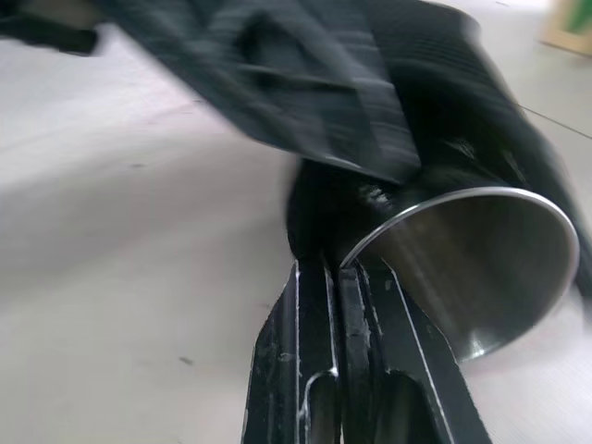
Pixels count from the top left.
Which is further off, the spot at pixel (414, 327) or the spot at pixel (63, 406)?
spot at pixel (63, 406)
For this image, is the spot at pixel (548, 246) less than 1 inch away from the camera? Yes or no?
No.
Where along the depth axis is the spot at pixel (517, 314), counting from the camera in inches? Roughly is fine.
4
Is it the case that the spot at pixel (374, 166) is closer to the camera than the spot at pixel (496, 376)? Yes or no?
Yes.
